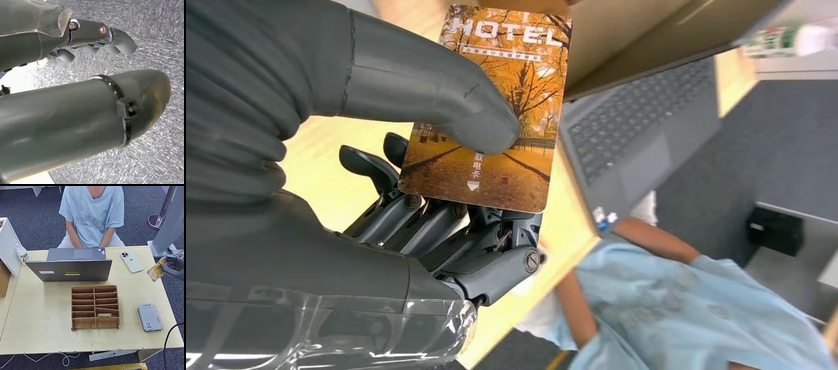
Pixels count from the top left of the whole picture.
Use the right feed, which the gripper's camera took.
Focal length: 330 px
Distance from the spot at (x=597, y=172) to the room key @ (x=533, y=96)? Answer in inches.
approximately 16.1 inches

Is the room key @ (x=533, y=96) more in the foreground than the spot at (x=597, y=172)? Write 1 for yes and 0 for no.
1

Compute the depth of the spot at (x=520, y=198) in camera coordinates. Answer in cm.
approximately 12.6 centimetres

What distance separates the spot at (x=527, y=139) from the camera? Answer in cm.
approximately 12.7 centimetres

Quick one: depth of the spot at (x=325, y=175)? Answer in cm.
approximately 31.1 centimetres

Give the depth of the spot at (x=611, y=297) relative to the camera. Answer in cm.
approximately 81.3 centimetres

